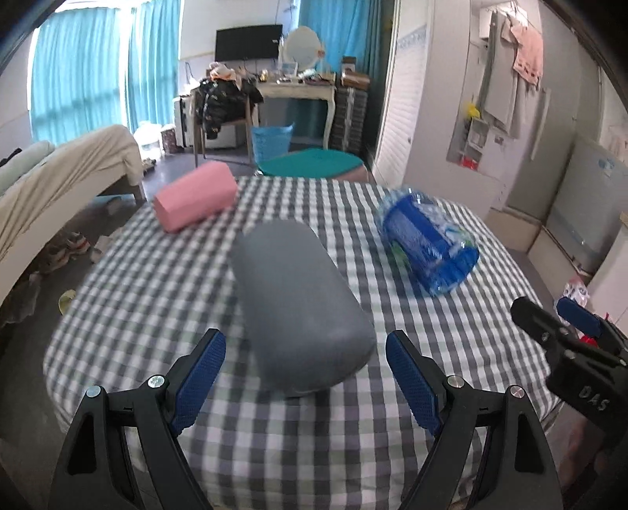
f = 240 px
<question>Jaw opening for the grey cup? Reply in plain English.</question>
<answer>6.4 centimeters wide.</answer>
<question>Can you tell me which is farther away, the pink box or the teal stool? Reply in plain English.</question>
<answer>The teal stool is further away.</answer>
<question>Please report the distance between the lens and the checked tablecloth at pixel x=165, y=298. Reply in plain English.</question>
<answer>It's about 19.0 centimeters away.</answer>
